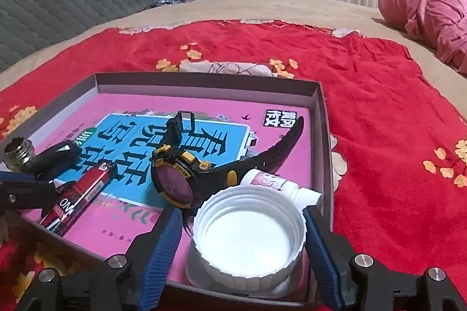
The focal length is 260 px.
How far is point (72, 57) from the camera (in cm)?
47.6
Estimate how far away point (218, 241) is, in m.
0.107
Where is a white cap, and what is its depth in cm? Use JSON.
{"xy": [250, 233], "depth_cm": 11.0}
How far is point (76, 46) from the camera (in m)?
0.528
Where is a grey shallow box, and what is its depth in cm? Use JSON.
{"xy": [325, 133], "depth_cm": 18.6}
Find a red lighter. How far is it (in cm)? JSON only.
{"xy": [81, 196], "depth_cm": 15.4}
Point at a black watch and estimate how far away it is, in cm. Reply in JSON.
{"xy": [181, 175], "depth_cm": 14.1}
